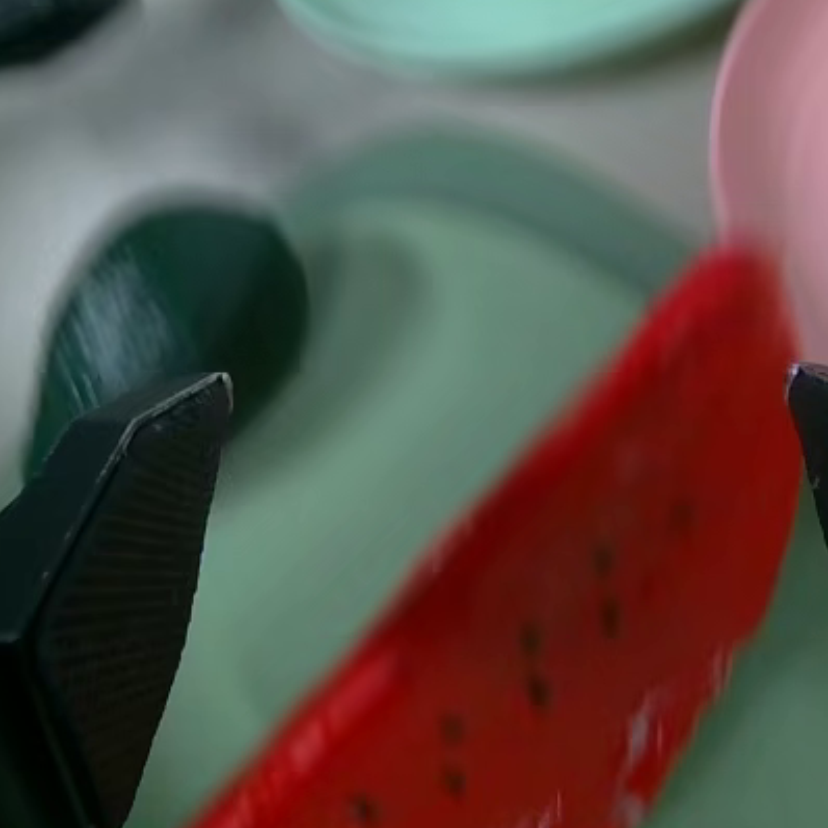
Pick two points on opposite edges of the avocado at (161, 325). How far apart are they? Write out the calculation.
Physical size: about 6.2 cm
Opposite edges: (47, 357), (304, 287)
Apparent size = sqrt((304 - 47)^2 + (357 - 287)^2) = 266 px
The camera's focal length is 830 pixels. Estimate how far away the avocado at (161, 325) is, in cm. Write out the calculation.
Depth = focal length * physical size / apparent size = 830 * 6.2 / 266 = 19.3 cm
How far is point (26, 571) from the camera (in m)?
0.06
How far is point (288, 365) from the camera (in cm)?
19.7
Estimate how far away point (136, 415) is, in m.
0.08
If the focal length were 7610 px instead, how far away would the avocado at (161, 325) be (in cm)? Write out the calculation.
Depth = focal length * physical size / apparent size = 7610 * 6.2 / 266 = 177.4 cm
